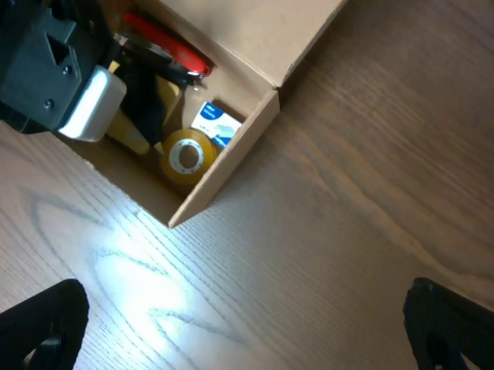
Query: Scanning the image right to left, which of the flap lid or the tape roll would the arm reach last?
Result: the tape roll
Query: Holding the tape roll still, which way must the gripper be shifted, right or left as the camera sees it, to end up at the tape roll?
Result: left
Query: Using the usual image convention with the origin at the top-left corner, which has a smaller row index: the tape roll or the flap lid?
Result: the flap lid
Query: Working up from the photo's lower edge, would the flap lid be met sooner than the tape roll?
Result: no
